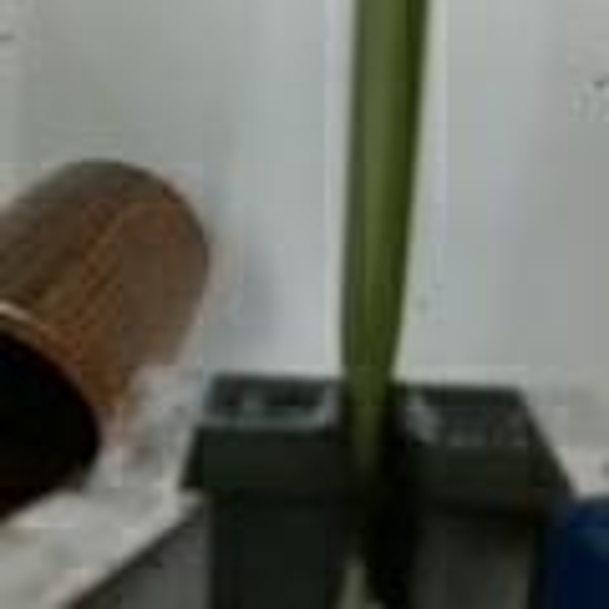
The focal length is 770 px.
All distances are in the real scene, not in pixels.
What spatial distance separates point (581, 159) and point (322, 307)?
131mm

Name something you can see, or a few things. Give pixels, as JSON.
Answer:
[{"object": "separate green stem", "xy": [378, 230]}]

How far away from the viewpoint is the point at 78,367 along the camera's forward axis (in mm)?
213

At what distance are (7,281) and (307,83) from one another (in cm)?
15.9

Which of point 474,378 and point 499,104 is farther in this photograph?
point 474,378

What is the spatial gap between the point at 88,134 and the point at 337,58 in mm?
111

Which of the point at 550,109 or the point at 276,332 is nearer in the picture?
the point at 550,109

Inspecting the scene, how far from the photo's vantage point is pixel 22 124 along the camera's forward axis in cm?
33.2

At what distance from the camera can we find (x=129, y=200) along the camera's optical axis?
301 millimetres

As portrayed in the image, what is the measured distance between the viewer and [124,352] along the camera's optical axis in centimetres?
23.5

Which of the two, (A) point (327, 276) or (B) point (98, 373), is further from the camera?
(A) point (327, 276)

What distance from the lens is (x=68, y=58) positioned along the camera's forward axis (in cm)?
32.2

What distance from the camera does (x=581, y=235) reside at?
1.125 ft

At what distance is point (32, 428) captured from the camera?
0.951 feet

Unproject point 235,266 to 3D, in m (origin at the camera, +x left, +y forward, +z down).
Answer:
(0.044, 0.358, -0.029)

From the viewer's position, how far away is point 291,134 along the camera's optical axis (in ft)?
1.084

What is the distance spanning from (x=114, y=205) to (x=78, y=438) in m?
0.087

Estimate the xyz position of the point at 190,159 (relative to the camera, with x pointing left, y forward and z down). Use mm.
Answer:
(61, 337, -74)
